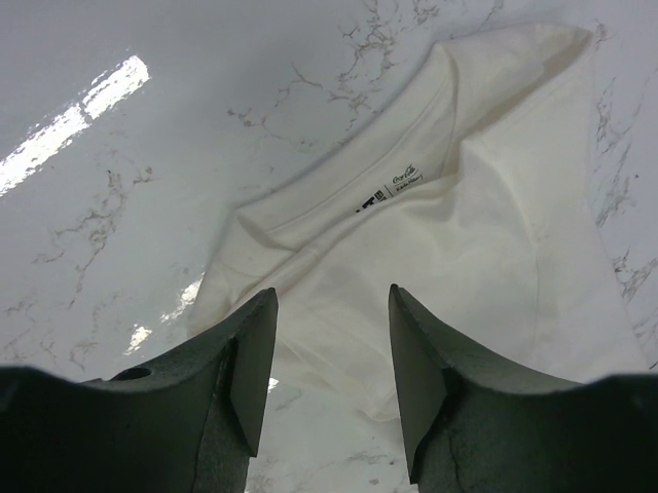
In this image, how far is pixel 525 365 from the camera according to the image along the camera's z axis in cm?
37.4

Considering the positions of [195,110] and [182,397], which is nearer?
[182,397]

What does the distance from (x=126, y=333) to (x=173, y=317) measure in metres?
0.03

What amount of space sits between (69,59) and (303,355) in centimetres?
20.6

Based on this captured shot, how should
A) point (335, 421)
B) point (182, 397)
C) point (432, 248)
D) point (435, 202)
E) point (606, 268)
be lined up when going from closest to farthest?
point (182, 397) < point (435, 202) < point (432, 248) < point (335, 421) < point (606, 268)

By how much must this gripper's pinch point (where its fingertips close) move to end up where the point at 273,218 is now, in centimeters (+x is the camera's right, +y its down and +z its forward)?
(-3.4, -3.6, 8.7)

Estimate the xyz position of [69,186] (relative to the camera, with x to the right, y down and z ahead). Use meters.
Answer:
(-0.131, -0.030, 0.197)

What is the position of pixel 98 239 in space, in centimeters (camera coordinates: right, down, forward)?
(-12.5, -0.4, 21.1)

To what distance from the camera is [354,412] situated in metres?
0.33

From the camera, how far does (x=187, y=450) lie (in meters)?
0.06

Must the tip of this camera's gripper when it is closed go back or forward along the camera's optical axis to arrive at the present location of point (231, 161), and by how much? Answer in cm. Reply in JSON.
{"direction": "forward", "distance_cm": 6.9}

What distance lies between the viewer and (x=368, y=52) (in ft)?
0.72

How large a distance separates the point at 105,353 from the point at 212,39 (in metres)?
0.19

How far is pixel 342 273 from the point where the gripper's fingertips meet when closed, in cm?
11.0

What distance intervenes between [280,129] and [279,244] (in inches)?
2.62

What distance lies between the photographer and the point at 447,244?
273 millimetres

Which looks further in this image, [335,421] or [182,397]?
[335,421]

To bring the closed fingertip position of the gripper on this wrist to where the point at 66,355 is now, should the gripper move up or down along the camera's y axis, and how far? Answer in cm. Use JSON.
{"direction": "down", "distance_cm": 4.4}

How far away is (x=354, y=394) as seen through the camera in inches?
11.72

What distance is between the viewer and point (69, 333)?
225 mm

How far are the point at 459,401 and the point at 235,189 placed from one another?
0.18 metres

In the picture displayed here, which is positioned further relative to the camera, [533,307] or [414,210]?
[533,307]

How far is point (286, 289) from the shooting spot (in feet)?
0.83

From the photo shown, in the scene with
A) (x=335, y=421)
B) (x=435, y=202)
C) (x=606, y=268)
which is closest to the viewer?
(x=435, y=202)

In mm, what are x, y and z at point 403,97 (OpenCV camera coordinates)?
(40, -88, 234)

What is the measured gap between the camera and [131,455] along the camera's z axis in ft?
0.17
